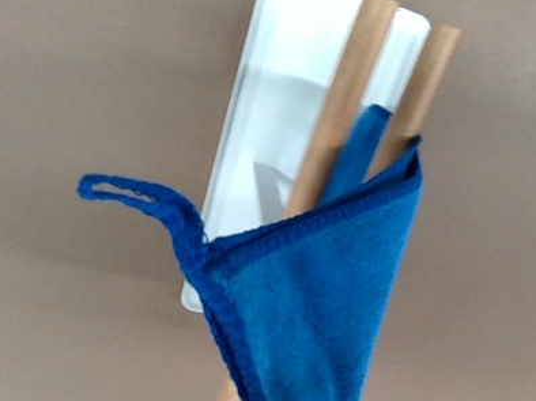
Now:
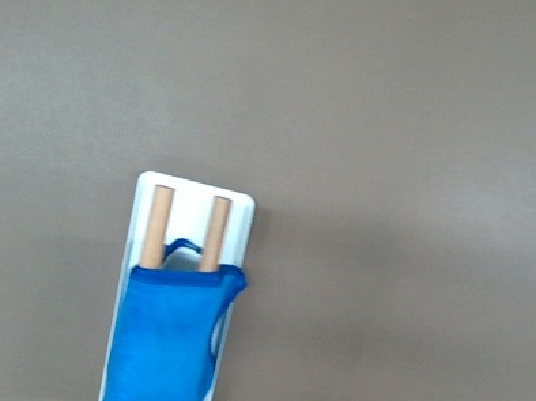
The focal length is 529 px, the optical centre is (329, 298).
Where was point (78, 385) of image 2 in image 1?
[157, 273]
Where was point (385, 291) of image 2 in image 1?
out of view
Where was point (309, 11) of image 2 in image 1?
out of view
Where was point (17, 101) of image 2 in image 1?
out of view
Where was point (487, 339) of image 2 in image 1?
out of view
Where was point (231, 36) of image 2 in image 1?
out of view
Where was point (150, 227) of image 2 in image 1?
[350, 72]
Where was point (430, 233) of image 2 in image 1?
out of view
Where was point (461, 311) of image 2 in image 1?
out of view
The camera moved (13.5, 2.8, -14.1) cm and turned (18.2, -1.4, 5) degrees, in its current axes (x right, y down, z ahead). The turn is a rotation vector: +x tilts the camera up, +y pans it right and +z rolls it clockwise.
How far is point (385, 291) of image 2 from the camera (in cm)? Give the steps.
Same point in image 1: out of view, so can't triangulate
Estimated depth ≈ 55.6 cm
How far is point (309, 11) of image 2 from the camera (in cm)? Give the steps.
Same point in image 1: out of view, so can't triangulate
Estimated depth ≈ 48.2 cm
